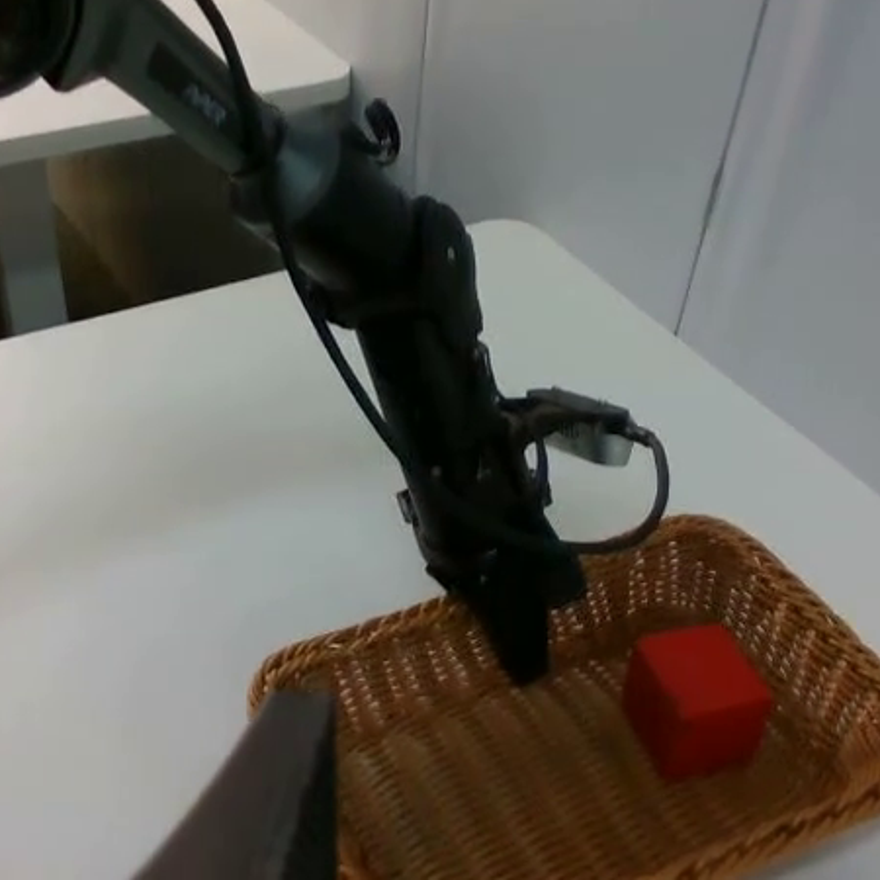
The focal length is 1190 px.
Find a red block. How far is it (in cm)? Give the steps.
Pixel: (697, 704)
Endpoints: (657, 634), (734, 765)
Apparent span = sqrt((734 - 657)^2 + (765 - 634)^2) = 152 px
Real span ≈ 7.6 cm
Depth = focal length * real span / apparent span = 1190 * 7.6 / 152 = 59.5 cm
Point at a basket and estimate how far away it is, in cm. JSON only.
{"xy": [480, 777], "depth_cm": 60.9}
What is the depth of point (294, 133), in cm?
47.6
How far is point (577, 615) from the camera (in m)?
0.667
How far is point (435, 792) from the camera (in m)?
0.600
